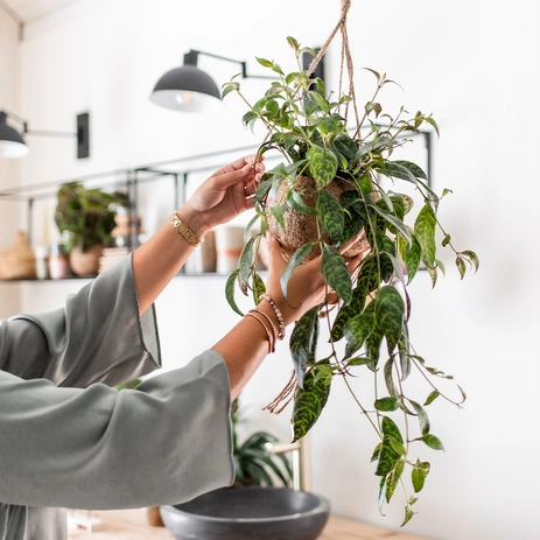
Is the kokedama moss ball more than 0.097 metres wide, edge to edge?
a. Yes
b. No
a.
Report the depth value at the small vase at (x=85, y=260).
a. 0.69 metres
b. 0.33 metres
c. 3.15 metres
d. 1.48 metres
c.
Looking at this picture, how long is the beaded bracelet at (x=276, y=314)?
a. 0.06 metres
b. 0.11 metres
a.
What distance separates the kokedama moss ball from the camera?
a. 0.90 metres
b. 1.61 metres
c. 0.50 metres
b.
What's the minimum gripper opening that fits around the small vase at (x=85, y=260)?
a. 0.10 metres
b. 0.05 metres
a.
Estimate depth: the beaded bracelet at (x=276, y=314).
a. 14.65 metres
b. 1.54 metres
c. 6.91 metres
d. 3.26 metres
b.
